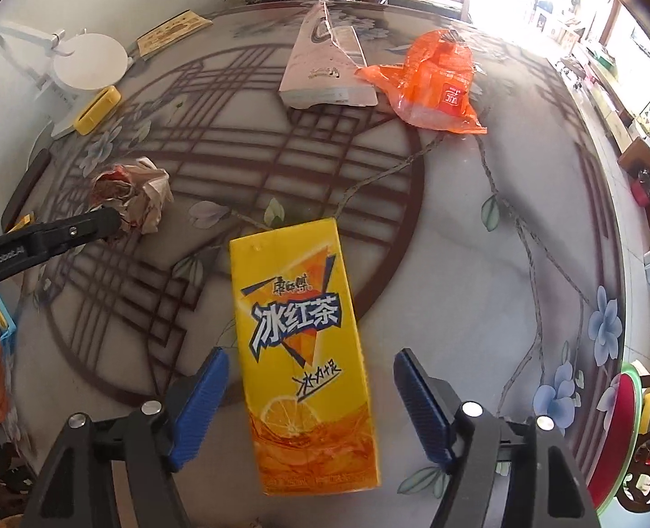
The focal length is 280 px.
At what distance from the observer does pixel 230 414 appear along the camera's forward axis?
0.471 feet

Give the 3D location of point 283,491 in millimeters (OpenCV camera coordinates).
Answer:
(-17, 101, 93)

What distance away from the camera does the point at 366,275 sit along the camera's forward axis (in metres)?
0.167

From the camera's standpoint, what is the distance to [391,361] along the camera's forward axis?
149 mm

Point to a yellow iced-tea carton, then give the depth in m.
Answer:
(296, 339), 0.119 m

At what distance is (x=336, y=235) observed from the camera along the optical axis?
0.445 feet

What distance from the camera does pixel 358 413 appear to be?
104 millimetres

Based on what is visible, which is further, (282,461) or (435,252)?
(435,252)

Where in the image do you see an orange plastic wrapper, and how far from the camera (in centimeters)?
(432, 85), 18.3 centimeters

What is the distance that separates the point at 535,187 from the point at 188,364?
300 mm

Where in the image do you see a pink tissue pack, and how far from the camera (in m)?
(323, 68), 0.196 m

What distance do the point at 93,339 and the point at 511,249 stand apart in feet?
1.088

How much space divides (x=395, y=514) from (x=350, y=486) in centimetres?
6.9

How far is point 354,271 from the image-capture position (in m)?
0.169

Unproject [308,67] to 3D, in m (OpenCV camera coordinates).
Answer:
(-0.012, -0.172, 0.200)

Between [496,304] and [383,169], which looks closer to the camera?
[496,304]

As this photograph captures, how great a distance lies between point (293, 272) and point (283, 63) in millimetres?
270

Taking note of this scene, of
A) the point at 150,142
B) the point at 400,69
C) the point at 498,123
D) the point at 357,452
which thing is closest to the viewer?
the point at 357,452

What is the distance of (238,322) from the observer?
12.4cm

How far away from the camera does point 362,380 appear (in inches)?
4.34
